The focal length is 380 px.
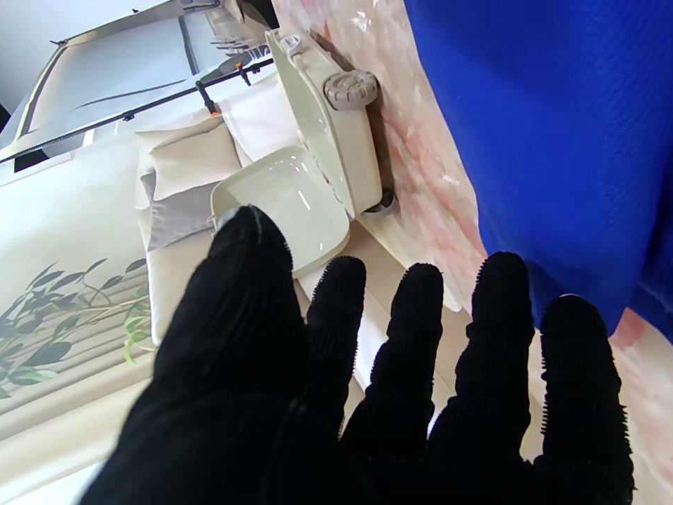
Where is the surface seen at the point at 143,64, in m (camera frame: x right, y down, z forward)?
(-0.981, -0.953, 1.987)

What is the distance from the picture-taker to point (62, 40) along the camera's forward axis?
2574 millimetres

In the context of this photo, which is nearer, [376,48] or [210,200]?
[376,48]

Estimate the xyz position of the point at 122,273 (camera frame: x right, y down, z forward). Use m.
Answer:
(-0.343, 0.033, 0.623)

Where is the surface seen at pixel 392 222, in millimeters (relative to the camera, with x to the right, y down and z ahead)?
(83, -43, 553)

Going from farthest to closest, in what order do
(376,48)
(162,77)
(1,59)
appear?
(1,59) → (162,77) → (376,48)

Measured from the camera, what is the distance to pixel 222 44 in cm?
190.5

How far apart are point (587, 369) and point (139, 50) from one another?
267.4 cm

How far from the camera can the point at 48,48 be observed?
2573 mm

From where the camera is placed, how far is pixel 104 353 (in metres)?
0.513

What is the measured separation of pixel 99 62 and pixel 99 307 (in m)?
2.223

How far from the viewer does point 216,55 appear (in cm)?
182.3

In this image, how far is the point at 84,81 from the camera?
2.030 m

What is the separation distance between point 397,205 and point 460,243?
141mm

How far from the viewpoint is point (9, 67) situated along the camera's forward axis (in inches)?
100.88

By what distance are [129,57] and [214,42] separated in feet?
1.841

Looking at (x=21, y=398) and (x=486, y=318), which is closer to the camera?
(x=486, y=318)

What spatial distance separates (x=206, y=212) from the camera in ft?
2.294

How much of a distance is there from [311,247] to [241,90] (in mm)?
618

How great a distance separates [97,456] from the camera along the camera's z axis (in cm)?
42.2

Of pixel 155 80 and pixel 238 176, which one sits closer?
pixel 238 176

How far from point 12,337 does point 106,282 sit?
0.140 meters

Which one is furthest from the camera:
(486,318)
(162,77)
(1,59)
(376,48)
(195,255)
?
(1,59)
